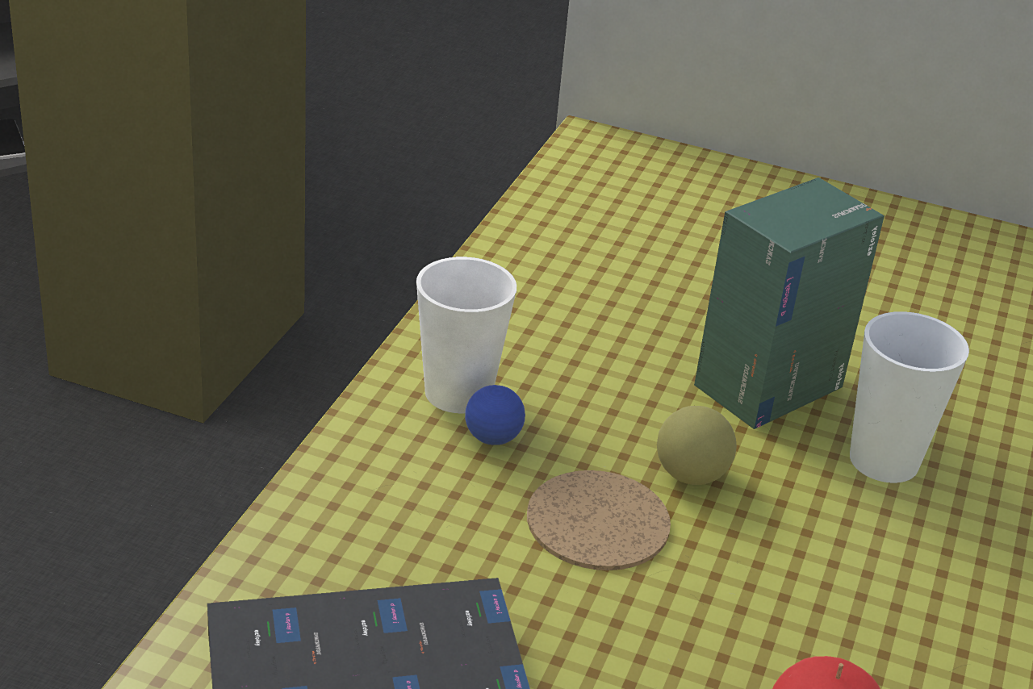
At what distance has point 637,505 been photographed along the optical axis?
1104 mm

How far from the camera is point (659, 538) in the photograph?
1078 mm

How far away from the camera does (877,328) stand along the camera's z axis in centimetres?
113.5

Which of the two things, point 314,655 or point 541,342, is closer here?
point 314,655

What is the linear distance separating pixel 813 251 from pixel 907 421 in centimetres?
13.5

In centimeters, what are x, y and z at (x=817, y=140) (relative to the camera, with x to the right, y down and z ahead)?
(28.2, -19.0, 150.5)

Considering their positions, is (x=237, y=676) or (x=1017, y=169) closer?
(x=237, y=676)

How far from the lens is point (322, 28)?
360.9 centimetres

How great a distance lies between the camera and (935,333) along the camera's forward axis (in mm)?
1138

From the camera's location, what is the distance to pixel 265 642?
3.079ft

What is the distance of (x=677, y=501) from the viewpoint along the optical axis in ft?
3.67

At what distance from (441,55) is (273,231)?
3.896 feet

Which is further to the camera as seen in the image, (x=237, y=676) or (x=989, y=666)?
(x=989, y=666)

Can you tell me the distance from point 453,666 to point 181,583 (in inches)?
50.55

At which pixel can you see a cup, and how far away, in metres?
[462, 333], 1.128 metres

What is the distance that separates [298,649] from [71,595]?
4.166 ft

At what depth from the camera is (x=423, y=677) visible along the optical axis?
0.93m

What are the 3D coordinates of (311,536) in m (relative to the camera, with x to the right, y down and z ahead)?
(-0.134, 0.126, 1.058)
